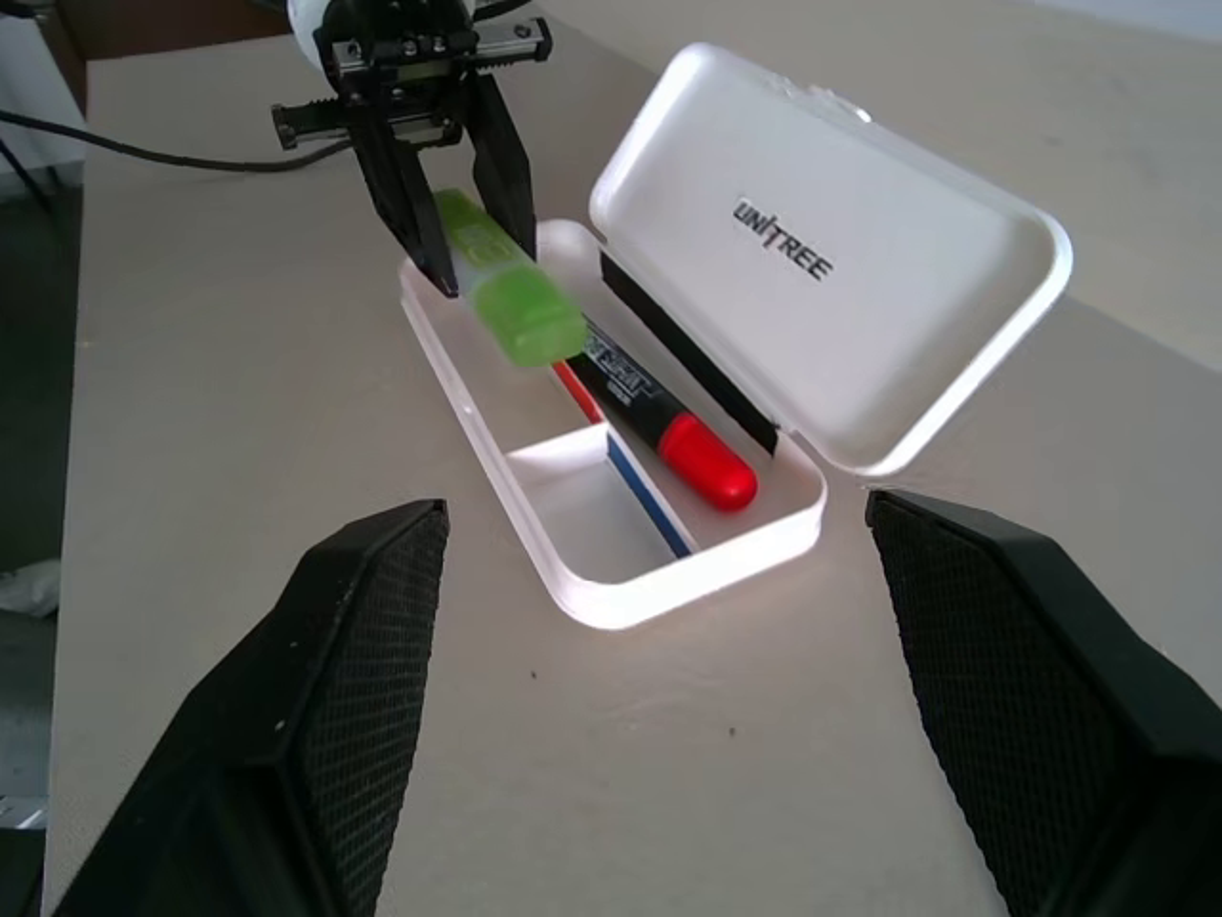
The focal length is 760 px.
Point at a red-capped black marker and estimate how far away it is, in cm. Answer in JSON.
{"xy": [676, 434], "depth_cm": 23.9}
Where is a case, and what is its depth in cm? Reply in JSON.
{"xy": [854, 277], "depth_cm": 23.6}
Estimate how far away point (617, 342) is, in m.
0.296
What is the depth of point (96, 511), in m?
0.250
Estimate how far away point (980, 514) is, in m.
0.086
